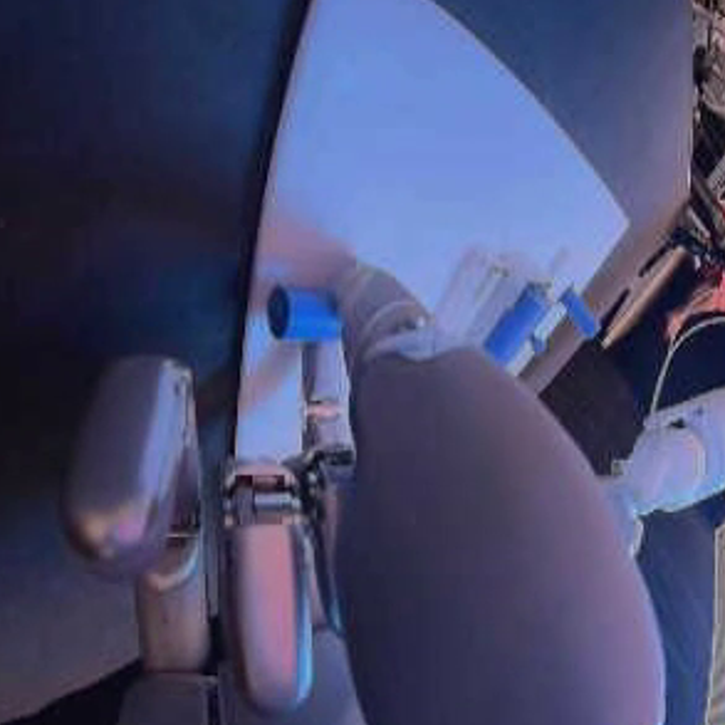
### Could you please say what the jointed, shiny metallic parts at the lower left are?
Robotic gripper fingers.

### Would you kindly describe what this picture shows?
A robotic hand with metallic fingers is close to a pale, shiny surface with some small colored pieces on it, and other equipment is visible at the right.

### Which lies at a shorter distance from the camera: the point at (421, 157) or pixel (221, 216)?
pixel (221, 216)

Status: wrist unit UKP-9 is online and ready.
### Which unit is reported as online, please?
UKP-9

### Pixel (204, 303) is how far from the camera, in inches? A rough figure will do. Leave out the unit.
4

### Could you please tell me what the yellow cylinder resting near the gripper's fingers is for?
It's blue, not yellow; its purpose isn't clear.

